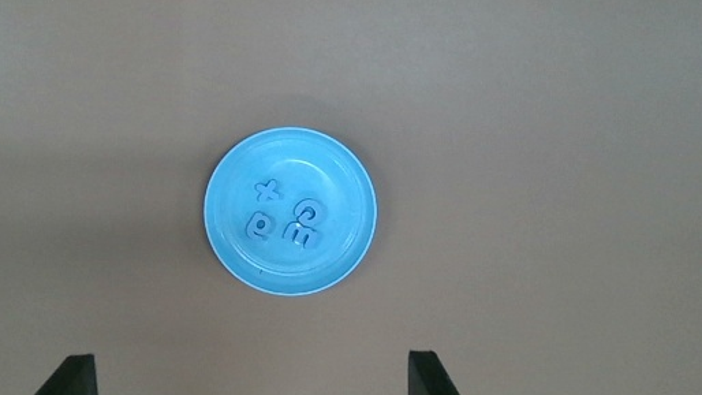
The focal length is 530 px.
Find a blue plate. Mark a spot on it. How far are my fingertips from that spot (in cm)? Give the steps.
Where the fingertips would meet: pixel (252, 361), depth ≈ 16.4 cm
Blue plate: pixel (291, 208), depth ≈ 62.5 cm
Forward = object depth - fingertip depth = 62.5 - 16.4 = 46.1 cm
Right of the fingertips ≈ 1.6 cm
Down from the fingertips ≈ -1.3 cm
Straight-line distance = sqrt(forward^2 + right^2 + down^2) = sqrt(46.1^2 + 1.6^2 + (-1.3)^2) = 46.1 cm
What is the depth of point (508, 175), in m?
0.618
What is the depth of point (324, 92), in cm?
61.1
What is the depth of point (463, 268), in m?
0.634
